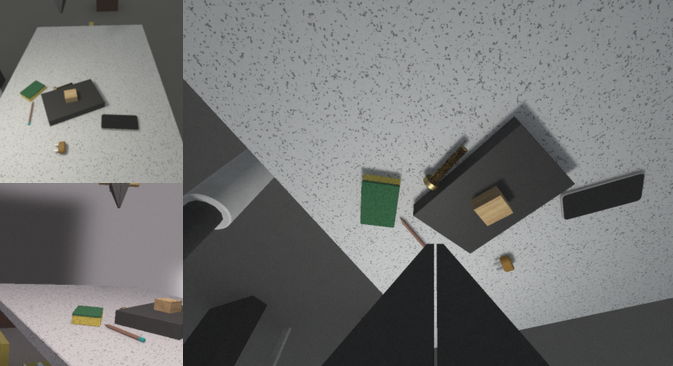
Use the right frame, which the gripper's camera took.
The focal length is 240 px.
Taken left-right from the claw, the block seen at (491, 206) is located 0.10 m right.
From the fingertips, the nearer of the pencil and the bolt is the bolt.
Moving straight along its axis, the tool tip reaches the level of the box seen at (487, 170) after 0.30 m.
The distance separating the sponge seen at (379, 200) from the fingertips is 0.36 m.
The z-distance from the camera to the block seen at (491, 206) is 0.41 m.
